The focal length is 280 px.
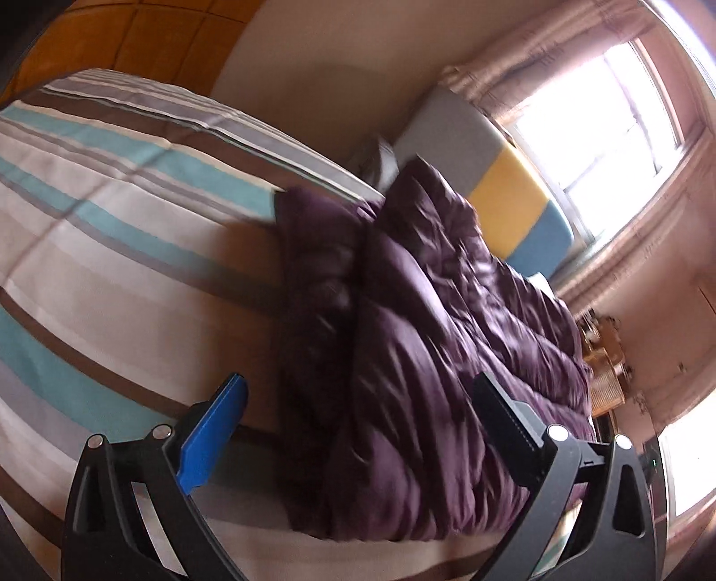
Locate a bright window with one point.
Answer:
(591, 116)

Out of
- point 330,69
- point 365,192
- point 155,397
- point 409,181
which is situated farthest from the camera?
point 330,69

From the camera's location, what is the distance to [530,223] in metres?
1.08

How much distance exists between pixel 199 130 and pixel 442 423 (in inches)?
13.56

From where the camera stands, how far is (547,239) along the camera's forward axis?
1128mm

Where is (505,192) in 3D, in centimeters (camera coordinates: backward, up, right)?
(-100.5, 45.9, 64.1)

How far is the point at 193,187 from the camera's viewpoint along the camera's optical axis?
0.18m

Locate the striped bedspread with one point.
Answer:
(112, 233)

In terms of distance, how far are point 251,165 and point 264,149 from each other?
5.3cm

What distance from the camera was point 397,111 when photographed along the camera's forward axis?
3.496ft

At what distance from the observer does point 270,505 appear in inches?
3.70

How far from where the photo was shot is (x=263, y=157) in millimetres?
267

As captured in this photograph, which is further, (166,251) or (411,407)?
(166,251)

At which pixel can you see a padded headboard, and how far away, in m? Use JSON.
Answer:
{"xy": [501, 188], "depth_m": 0.996}

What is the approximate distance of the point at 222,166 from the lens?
0.716 feet

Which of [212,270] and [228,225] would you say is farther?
[228,225]

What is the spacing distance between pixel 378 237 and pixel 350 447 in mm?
106

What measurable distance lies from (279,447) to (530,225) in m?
1.36

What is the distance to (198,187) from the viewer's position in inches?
7.23

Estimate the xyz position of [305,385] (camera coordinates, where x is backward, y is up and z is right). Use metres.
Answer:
(-0.116, -0.038, -0.022)
